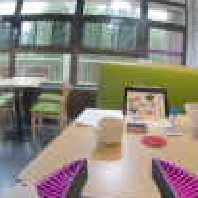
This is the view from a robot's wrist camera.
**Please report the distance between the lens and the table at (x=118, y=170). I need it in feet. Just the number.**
1.3

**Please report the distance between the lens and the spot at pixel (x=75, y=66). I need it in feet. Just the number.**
11.0

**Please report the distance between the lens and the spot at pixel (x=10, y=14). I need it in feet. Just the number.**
9.1

